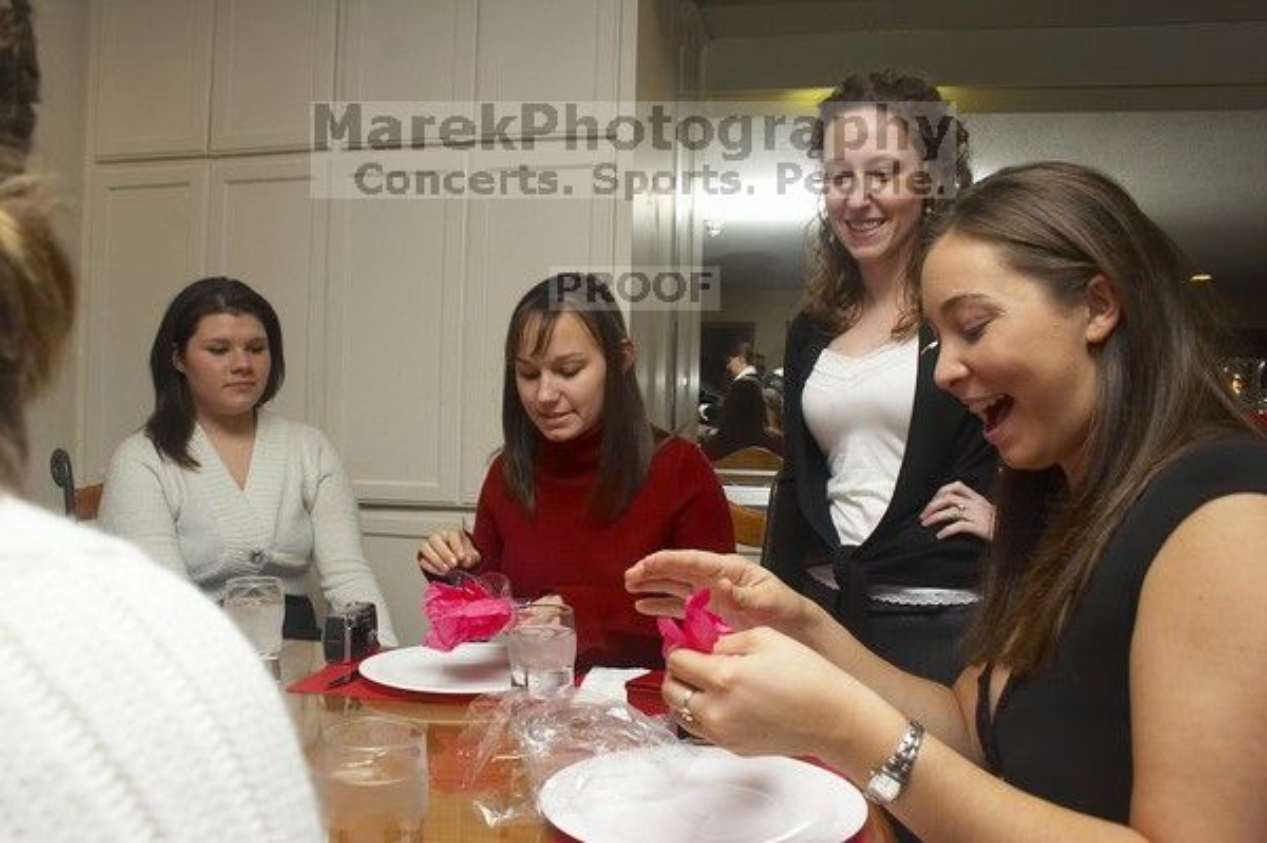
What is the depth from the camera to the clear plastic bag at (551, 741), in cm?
102.0
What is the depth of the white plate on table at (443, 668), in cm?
133.7
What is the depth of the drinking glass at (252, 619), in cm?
127.7
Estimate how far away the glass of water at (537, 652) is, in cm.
116.2
